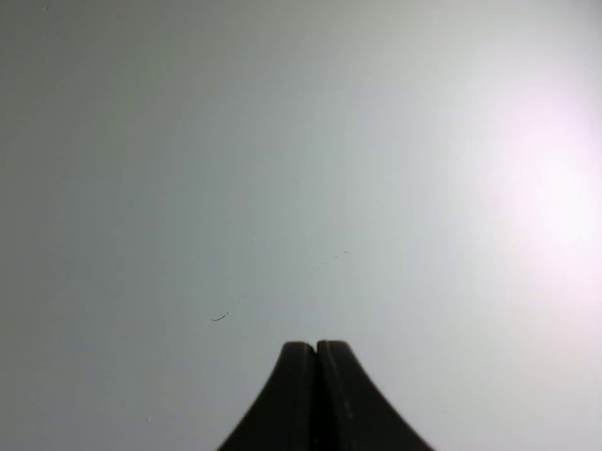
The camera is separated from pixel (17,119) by 37.8 cm.
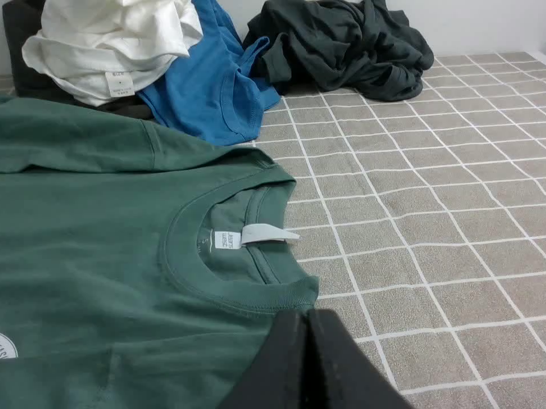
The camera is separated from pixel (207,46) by 62.2 cm.
